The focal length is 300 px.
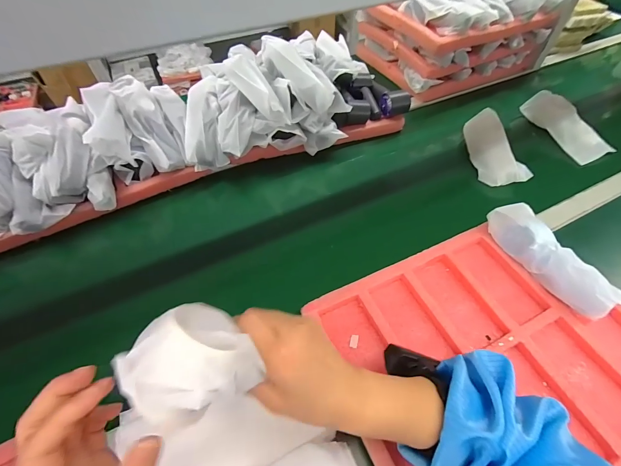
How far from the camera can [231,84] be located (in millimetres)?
625

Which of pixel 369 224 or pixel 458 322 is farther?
pixel 369 224

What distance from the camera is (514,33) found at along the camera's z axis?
2.583 feet

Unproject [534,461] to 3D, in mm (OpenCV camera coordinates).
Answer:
(181, 184, 245)

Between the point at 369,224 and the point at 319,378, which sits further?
the point at 369,224

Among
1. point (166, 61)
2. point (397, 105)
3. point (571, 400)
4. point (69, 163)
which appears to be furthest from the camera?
point (166, 61)

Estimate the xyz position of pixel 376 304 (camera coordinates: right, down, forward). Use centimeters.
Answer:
(9.7, 10.5, 44.6)

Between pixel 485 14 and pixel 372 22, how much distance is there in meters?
0.308

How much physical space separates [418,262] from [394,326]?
0.114 m

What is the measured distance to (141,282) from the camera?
1.896 ft

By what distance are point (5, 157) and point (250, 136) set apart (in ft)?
1.445

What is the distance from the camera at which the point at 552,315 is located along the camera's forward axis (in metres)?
0.443

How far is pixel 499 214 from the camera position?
1.601 ft

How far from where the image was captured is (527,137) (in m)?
0.763

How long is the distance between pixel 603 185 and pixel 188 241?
929mm

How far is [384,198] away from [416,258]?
269 mm

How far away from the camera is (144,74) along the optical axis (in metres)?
2.276

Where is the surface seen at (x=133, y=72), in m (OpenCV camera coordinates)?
(-1.364, -1.237, 2.334)

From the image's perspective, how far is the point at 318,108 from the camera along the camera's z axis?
64.0 centimetres

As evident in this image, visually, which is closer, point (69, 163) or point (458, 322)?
point (458, 322)

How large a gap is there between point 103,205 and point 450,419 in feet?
1.984

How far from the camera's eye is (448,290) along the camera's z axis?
47.9 cm

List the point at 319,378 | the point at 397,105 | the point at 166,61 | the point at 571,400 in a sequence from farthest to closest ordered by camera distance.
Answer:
the point at 166,61 → the point at 397,105 → the point at 571,400 → the point at 319,378
